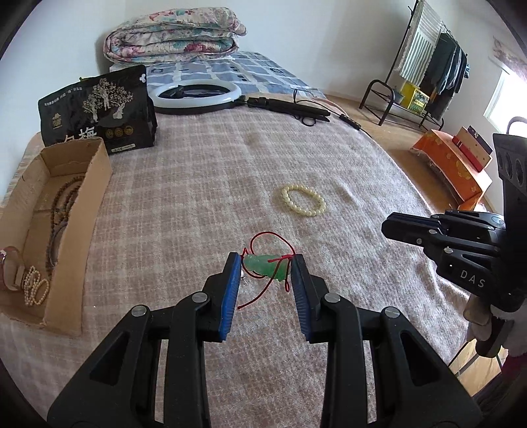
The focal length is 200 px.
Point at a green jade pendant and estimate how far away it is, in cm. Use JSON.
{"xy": [255, 263], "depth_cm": 12.1}
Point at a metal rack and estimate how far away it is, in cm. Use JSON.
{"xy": [425, 116], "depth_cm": 177.0}
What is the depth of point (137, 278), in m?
0.18
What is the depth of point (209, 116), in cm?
39.9
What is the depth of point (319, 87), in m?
1.67
